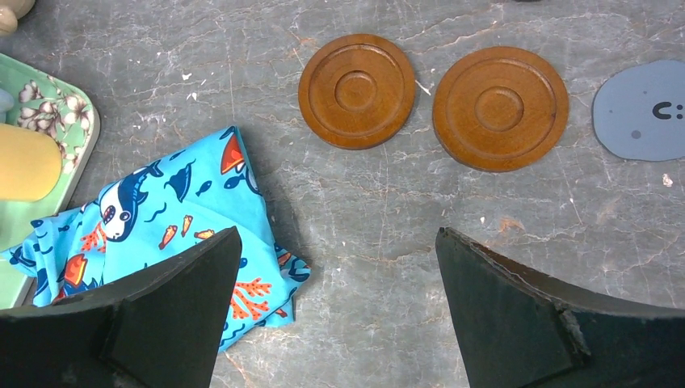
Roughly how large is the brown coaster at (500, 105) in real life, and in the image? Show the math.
Actual size ≈ 10.8 cm
Edge pixels: (433, 109), (568, 109)
Size in pixels = 568 − 433 = 135 px
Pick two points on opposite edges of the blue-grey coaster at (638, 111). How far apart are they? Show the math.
Actual size ≈ 7.8 cm
Edge pixels: (638, 66), (638, 159)
Size in pixels = 159 − 66 = 93 px
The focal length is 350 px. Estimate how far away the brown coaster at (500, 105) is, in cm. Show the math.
Distance from the camera = focal length × actual size ÷ size in pixels = 350 × 10.8 ÷ 135 = 28.0 cm
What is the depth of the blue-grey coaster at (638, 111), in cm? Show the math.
Distance from the camera = focal length × actual size ÷ size in pixels = 350 × 7.8 ÷ 93 = 29.4 cm
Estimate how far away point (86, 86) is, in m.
0.397
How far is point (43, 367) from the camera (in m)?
0.056
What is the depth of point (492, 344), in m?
0.095
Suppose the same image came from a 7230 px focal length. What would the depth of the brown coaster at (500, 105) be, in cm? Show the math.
Distance from the camera = focal length × actual size ÷ size in pixels = 7230 × 10.8 ÷ 135 = 578.4 cm
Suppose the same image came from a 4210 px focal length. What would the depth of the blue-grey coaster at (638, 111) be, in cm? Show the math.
Distance from the camera = focal length × actual size ÷ size in pixels = 4210 × 7.8 ÷ 93 = 353.1 cm
